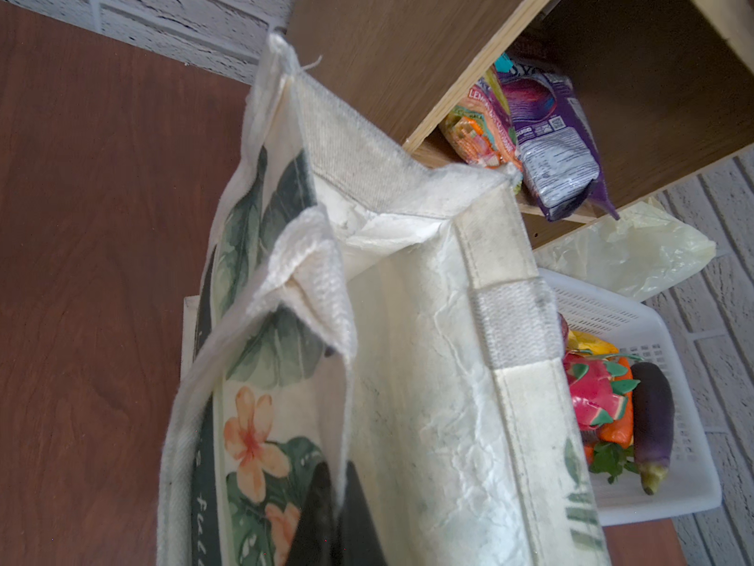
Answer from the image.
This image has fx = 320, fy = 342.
Prompt: If this photo were flipped top-to-bottom, would the tote at [386, 240] appear to the left or right of the crinkly purple snack packet at [558, 154]? Return JSON.
Response: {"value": "left"}

Prompt: Which word wrongly describes where the crinkly purple snack packet at [558, 154] is relative to the tote at [386, 240], right or left? Return JSON.
Response: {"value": "left"}

Prompt: Would the test x > width / 2 evaluate to true for the aubergine at [652, 397]? Return JSON.
Response: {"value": "yes"}

